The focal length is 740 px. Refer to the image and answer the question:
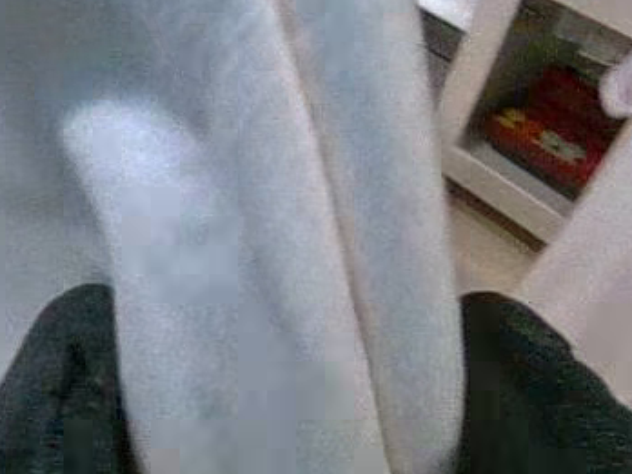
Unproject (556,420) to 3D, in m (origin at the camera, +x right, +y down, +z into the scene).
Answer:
(0.021, 0.016, 0.067)

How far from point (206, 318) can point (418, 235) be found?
0.82 inches

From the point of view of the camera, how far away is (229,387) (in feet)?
0.23

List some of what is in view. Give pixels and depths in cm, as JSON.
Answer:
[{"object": "white cloth", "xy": [238, 385], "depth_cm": 6.9}]

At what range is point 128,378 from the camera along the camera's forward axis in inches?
2.79

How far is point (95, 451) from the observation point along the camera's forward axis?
62 millimetres

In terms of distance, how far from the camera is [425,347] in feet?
0.22

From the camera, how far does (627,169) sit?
703mm

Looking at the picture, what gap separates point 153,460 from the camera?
72 millimetres

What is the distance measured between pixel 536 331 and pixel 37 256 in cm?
6.1

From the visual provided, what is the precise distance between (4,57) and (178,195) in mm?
27

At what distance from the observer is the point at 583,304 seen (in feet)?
2.56

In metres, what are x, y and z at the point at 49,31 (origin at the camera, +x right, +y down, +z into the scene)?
(-0.025, -0.020, 0.068)

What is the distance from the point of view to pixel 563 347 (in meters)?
0.07

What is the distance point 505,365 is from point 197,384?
1.17 inches
